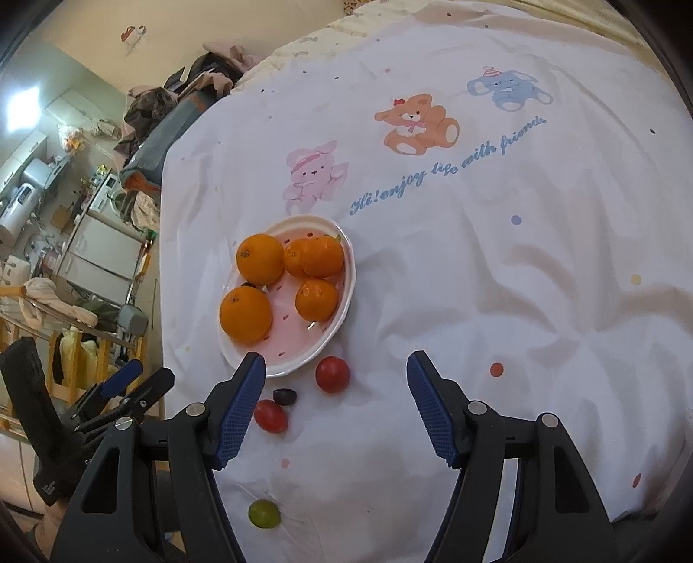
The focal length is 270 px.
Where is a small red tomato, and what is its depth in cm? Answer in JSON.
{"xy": [333, 370], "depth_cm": 22.2}
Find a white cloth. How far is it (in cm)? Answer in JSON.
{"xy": [545, 257], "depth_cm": 17.0}
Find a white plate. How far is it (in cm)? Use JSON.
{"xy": [294, 341], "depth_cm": 27.7}
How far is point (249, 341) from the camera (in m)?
0.284
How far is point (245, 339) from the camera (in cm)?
28.1
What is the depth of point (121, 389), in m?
0.186
